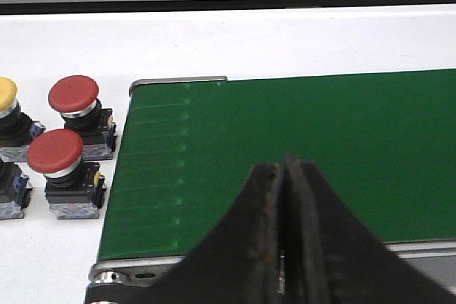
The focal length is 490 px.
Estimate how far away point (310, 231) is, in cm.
8.2
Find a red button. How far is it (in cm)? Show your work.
Location: (73, 94)
Edges: (49, 94), (97, 94)
Apparent size = 97 - 49 = 48 px
Actual size ~ 3.7 cm
Depth = focal length * actual size / apparent size = 490 * 3.7 / 48 = 37.8 cm
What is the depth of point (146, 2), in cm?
57.6
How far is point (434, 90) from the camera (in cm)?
39.0
